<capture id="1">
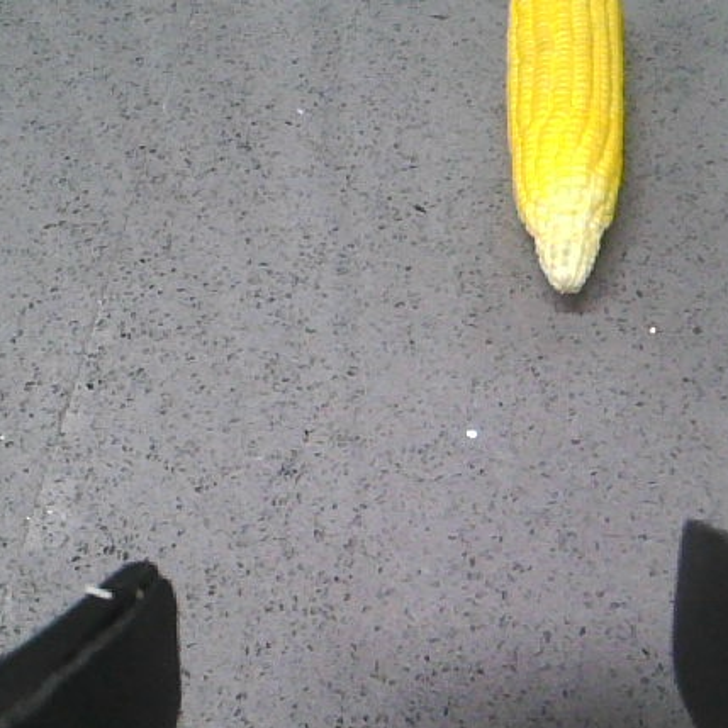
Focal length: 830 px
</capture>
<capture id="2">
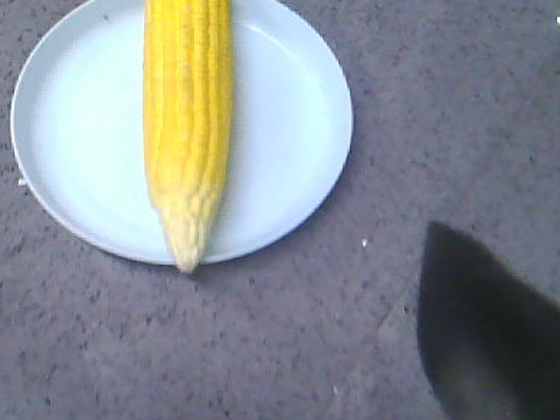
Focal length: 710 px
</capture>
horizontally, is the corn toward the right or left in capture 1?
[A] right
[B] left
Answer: A
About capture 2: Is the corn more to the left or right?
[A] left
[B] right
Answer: A
